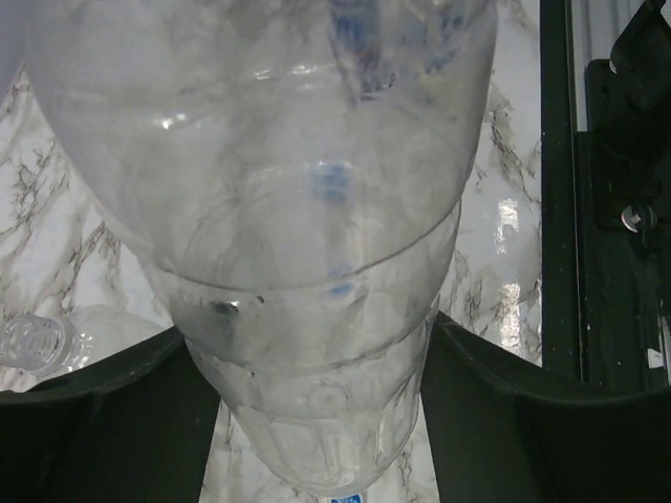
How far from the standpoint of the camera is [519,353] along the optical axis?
0.366 metres

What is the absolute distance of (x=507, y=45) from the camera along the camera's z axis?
1.564 ft

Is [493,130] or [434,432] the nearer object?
[434,432]

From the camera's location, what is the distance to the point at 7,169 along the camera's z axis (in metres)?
0.528

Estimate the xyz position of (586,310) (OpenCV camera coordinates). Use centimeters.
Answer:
(22.7, 5.0, 37.3)

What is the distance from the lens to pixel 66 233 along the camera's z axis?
0.481 meters

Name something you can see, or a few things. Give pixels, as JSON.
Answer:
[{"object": "clear bottle", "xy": [315, 210]}]

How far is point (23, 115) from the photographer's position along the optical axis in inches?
21.90

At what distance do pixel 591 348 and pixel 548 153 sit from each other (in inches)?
7.98

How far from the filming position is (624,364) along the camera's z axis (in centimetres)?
35.2

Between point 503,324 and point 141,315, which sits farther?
point 141,315

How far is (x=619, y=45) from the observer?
13.13 inches

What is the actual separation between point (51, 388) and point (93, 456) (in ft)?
0.060

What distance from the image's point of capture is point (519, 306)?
14.94 inches

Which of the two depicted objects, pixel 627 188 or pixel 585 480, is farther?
pixel 627 188

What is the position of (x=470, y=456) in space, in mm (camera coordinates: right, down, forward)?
(27, 40, 82)

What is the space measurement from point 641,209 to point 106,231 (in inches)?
22.27

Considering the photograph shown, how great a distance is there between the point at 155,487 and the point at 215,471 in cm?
32.7
